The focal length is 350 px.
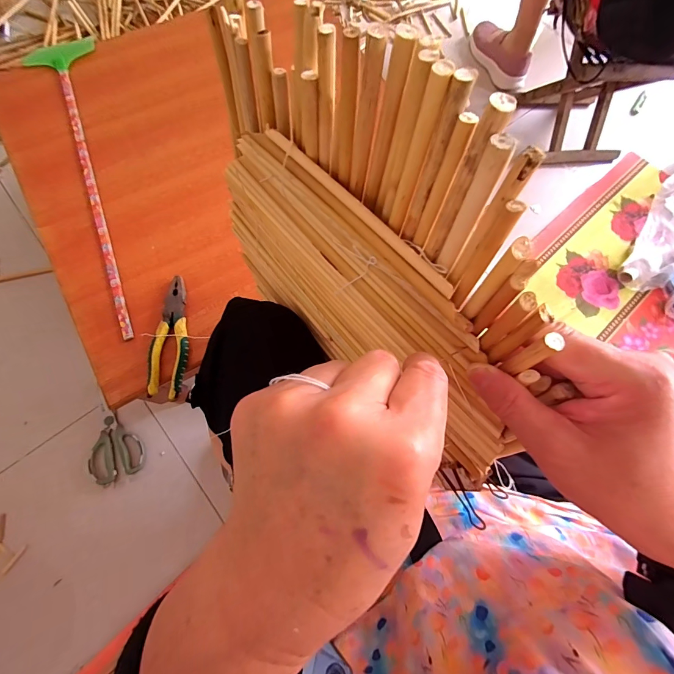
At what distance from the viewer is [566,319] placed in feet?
2.744

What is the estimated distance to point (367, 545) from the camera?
110mm

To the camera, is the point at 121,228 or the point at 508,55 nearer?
the point at 121,228

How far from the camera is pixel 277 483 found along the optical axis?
11.8 centimetres

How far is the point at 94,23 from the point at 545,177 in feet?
4.395

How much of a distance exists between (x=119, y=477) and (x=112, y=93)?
29.34 inches

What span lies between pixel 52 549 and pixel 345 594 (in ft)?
3.212

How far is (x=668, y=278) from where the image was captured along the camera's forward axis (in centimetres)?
82.0

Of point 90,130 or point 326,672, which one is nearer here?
point 326,672

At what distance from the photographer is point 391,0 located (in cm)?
108.7

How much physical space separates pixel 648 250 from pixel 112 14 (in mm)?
1565

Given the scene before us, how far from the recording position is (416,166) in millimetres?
162

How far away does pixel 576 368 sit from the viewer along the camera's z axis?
0.166m

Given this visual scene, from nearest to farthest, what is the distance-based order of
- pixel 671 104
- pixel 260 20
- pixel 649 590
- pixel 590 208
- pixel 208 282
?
pixel 260 20, pixel 649 590, pixel 208 282, pixel 590 208, pixel 671 104

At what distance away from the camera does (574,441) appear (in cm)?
16.5

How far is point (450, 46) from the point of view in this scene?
3.522 feet

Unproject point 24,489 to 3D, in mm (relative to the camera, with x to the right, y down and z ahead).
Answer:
(-632, 309, 702)

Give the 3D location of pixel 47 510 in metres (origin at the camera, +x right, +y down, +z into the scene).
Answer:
(-0.612, 0.368, 0.736)

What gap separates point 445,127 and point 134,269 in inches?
22.22

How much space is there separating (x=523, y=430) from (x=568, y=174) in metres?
1.047

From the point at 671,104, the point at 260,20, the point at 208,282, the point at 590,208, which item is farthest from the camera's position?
the point at 671,104

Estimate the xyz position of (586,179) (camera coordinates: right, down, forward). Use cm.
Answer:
(66.3, -41.8, 92.4)
